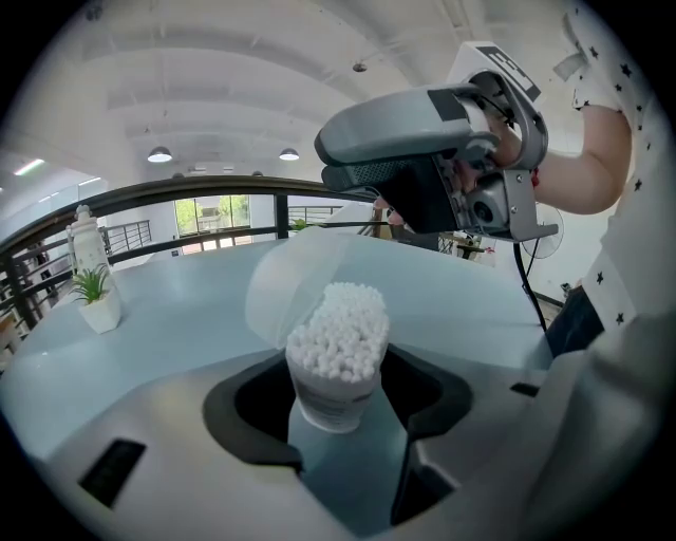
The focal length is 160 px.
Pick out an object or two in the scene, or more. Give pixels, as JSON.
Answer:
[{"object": "cotton swab container", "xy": [335, 365]}]

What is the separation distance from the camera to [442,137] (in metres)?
0.056

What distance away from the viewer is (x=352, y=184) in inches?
4.21

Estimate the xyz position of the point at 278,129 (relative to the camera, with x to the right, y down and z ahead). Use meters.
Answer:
(-1.755, -4.161, 3.618)

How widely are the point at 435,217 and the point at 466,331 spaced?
154mm

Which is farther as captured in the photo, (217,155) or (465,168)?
(217,155)

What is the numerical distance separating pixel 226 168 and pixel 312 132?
10.405ft

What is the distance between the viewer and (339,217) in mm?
3024

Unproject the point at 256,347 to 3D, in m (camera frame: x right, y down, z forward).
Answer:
(-0.080, 0.075, 0.138)

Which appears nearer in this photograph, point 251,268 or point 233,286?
point 233,286

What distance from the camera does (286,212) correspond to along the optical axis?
0.738 meters

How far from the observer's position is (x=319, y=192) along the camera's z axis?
0.815 m

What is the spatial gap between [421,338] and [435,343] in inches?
0.63

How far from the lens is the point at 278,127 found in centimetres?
354.2

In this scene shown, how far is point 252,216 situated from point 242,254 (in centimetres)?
612.4

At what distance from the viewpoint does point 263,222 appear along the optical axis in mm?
5477

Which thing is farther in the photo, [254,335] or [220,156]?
[220,156]

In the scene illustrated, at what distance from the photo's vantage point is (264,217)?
5.468 meters
